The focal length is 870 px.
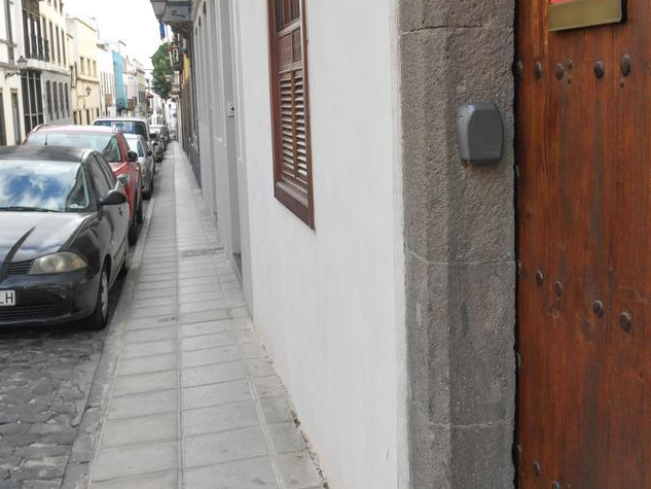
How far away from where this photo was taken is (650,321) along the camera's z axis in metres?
1.74

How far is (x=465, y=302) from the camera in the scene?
2343 millimetres

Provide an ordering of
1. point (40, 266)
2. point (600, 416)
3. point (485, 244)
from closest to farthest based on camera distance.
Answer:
point (600, 416), point (485, 244), point (40, 266)

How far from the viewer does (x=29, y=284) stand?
7.36m

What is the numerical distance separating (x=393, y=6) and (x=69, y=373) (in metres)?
5.08

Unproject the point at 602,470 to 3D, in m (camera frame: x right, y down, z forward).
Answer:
(0.63, 0.52, 1.98)

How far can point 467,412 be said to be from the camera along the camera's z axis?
94.5 inches

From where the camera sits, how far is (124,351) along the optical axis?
720cm

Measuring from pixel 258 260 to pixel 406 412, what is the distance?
161 inches

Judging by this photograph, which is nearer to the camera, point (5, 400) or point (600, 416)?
point (600, 416)

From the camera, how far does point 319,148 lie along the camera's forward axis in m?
3.93

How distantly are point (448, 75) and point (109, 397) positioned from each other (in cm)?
439

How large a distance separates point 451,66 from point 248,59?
176 inches

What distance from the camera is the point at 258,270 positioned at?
265 inches

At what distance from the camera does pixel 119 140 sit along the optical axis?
53.8ft

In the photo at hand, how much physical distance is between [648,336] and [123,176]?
13.2 m

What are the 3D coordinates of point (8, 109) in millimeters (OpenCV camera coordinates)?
(-12364, -5290, 34833)

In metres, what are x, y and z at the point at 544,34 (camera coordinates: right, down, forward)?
(0.54, -0.52, 2.11)

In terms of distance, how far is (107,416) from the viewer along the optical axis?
18.4ft

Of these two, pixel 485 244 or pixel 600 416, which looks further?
pixel 485 244

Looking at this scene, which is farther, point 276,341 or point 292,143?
point 276,341

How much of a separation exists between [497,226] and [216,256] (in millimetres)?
9473

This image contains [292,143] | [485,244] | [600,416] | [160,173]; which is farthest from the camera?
[160,173]
